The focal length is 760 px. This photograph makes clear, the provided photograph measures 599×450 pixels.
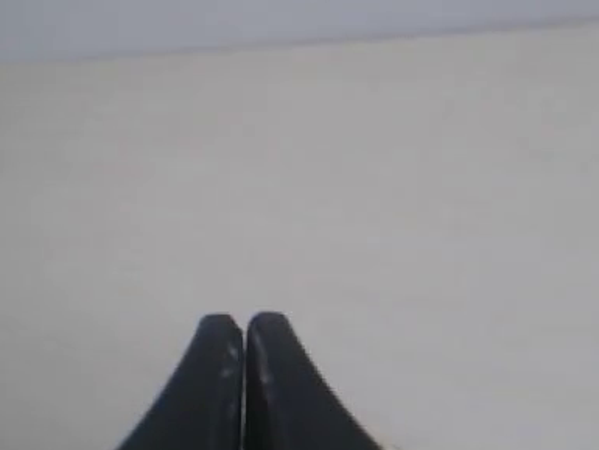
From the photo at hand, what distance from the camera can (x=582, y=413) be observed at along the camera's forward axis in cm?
34.7

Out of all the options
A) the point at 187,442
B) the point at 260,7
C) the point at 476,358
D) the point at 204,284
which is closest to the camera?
the point at 187,442

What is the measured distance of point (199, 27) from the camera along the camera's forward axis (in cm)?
60.0

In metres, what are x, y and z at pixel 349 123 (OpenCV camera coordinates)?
(0.034, -0.070, 0.529)

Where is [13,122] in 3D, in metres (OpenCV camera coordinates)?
(-0.292, -0.104, 0.760)

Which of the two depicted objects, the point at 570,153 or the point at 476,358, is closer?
the point at 476,358

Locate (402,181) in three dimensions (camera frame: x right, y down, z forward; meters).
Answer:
(0.062, -0.027, 0.474)

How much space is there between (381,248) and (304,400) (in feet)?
1.178

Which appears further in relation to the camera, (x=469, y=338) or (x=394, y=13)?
(x=394, y=13)

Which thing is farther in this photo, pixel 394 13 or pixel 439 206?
pixel 394 13

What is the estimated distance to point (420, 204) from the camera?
456 millimetres

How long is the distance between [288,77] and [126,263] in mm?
191

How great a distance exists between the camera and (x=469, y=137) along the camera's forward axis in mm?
472

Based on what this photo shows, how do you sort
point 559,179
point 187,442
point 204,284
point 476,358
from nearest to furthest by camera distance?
point 187,442 → point 476,358 → point 559,179 → point 204,284

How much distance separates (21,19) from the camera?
706 millimetres

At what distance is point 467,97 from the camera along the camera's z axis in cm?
49.4

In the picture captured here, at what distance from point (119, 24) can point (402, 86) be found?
0.266 m

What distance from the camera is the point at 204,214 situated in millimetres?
536

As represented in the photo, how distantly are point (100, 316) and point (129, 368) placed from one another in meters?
0.057

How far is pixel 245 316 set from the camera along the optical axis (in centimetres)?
46.1

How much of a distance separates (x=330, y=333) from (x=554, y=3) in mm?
227

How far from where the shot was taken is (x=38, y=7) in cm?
67.8

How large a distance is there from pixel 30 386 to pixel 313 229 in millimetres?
213
